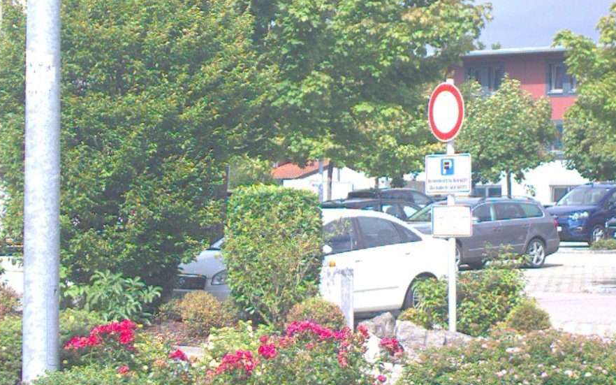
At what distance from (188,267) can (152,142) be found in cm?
208

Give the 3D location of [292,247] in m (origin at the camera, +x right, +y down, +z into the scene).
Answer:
(-0.16, 0.56, 24.90)

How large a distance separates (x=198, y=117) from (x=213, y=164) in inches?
21.3

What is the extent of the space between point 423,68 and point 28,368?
20.7 m

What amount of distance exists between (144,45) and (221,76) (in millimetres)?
953

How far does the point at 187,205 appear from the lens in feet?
87.2

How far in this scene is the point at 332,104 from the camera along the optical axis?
29753 millimetres

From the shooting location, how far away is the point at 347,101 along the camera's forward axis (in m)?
29.6

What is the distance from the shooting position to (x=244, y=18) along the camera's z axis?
2688 centimetres

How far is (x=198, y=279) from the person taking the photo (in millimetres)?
27989

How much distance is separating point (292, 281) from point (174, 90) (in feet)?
9.11

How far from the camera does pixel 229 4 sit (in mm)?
27172

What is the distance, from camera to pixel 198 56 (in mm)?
26455

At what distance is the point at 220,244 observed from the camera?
2698 centimetres

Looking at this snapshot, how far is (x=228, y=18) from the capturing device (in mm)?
26831

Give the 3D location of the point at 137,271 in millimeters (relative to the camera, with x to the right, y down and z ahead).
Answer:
(-1898, 879, 26685)

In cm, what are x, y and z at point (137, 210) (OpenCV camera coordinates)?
(-192, 20, 2691)

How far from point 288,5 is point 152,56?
352 cm
